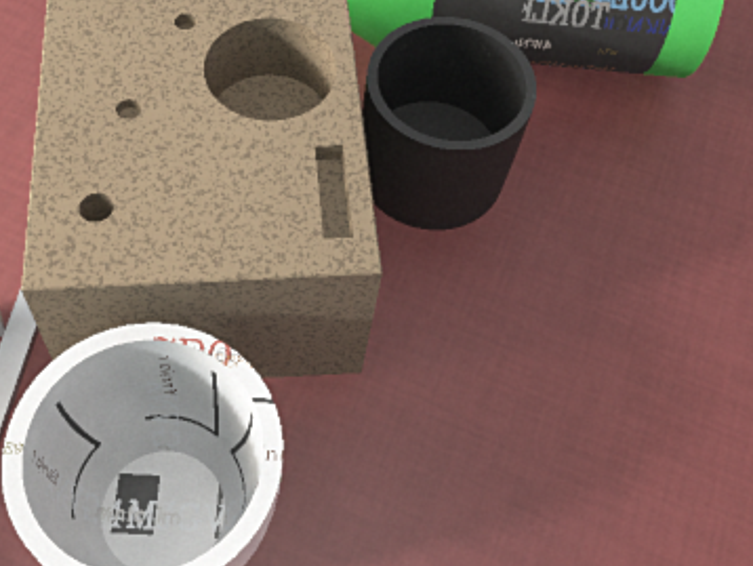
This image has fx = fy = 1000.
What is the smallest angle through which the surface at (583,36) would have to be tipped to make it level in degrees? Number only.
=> 82
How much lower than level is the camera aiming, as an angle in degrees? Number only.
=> 62
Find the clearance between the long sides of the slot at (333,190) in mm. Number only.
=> 8
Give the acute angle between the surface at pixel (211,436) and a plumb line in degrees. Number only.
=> 21
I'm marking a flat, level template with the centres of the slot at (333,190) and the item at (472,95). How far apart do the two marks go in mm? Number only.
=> 64
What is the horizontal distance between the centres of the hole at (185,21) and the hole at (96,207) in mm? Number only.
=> 67
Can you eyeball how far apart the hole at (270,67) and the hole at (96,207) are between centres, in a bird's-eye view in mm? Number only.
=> 65
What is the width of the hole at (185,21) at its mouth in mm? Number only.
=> 6
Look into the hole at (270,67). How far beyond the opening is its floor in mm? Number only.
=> 26
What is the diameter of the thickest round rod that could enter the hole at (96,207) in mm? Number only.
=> 9
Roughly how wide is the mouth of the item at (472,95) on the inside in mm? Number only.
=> 46
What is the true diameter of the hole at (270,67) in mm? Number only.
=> 38
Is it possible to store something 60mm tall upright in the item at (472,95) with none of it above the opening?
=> No.
